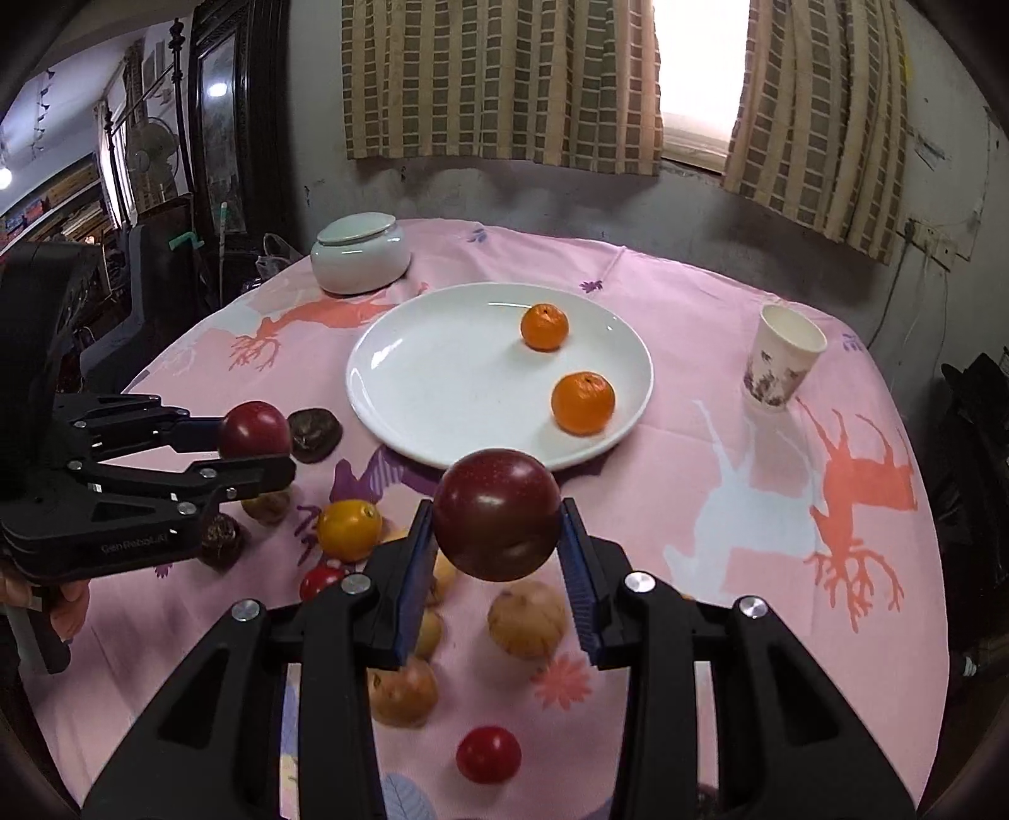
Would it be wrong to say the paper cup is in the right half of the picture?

No.

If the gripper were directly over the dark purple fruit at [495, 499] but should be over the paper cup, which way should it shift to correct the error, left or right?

Right.

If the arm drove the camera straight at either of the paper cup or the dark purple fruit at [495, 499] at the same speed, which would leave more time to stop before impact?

The paper cup.

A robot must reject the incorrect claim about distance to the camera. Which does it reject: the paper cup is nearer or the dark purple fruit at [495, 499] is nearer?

The paper cup is nearer.

